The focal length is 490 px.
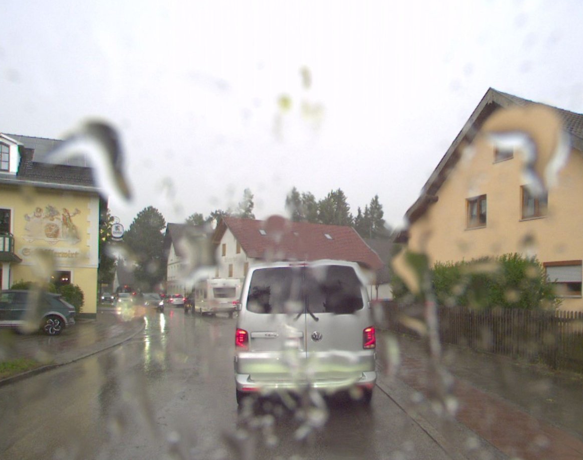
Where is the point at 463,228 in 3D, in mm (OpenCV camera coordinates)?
(6747, 2, 19198)

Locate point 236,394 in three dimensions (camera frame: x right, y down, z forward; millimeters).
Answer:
(-657, 1960, 5646)

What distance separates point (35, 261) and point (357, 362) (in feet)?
76.2

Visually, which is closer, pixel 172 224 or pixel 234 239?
pixel 234 239

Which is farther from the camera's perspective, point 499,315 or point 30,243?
point 30,243

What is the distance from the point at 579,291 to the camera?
1466 cm

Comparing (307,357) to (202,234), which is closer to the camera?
(307,357)

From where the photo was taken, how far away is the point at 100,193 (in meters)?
26.2

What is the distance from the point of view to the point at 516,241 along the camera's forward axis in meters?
16.8

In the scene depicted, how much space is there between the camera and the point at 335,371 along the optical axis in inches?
228

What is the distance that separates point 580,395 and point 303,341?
3933mm

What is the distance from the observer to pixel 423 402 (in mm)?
5621

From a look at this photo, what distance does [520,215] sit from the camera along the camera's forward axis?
664 inches

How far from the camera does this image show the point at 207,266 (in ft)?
190

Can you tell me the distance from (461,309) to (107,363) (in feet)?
28.1

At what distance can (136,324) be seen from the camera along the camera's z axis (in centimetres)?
2460

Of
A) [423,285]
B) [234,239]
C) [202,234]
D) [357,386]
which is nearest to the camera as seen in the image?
[357,386]

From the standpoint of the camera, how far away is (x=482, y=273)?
1103cm

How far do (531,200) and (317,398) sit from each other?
1381 cm

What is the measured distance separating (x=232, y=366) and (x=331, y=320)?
1336mm

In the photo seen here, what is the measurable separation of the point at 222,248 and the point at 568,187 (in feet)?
136

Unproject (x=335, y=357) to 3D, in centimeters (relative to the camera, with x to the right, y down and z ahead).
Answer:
(54, 156, 585)

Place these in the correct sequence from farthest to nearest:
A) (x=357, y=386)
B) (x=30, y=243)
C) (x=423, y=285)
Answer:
(x=30, y=243) → (x=423, y=285) → (x=357, y=386)
